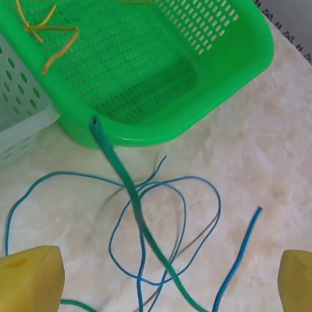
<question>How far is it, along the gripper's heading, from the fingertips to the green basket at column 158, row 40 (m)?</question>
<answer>In the gripper's forward direction, the gap from the tips to the green basket at column 158, row 40 measures 0.360 m.</answer>
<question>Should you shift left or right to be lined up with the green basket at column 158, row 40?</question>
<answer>Compared with the jaws, the green basket at column 158, row 40 is off to the left.</answer>
